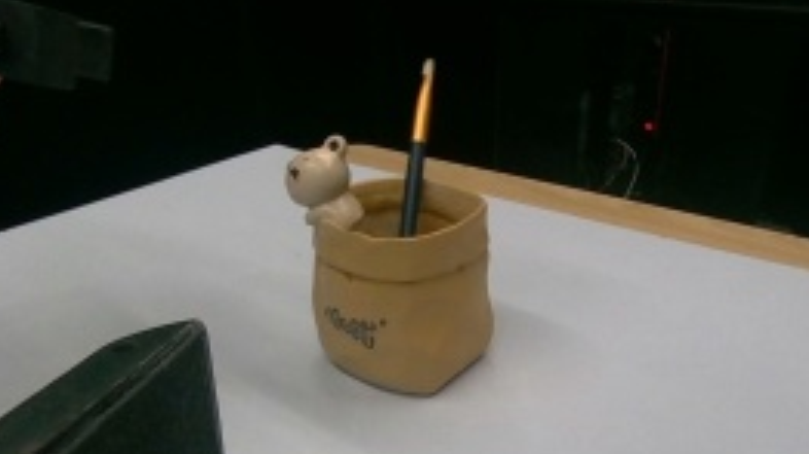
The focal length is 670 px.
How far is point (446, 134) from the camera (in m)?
1.54
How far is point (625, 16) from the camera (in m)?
1.08
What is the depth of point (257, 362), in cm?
32.7
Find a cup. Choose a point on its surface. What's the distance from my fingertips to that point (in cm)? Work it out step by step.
Where the fingertips would meet: pixel (542, 366), depth ~ 11.2 cm
Cup: pixel (399, 307), depth ~ 27.5 cm
Ahead = object depth - fingertip depth = 27.5 - 11.2 = 16.3 cm
Right of the fingertips ~ -4.5 cm
Down from the fingertips ~ -1.5 cm
Total distance = sqrt(ahead**2 + right**2 + down**2) = sqrt(16.3**2 + (-4.5)**2 + (-1.5)**2) = 17.0 cm
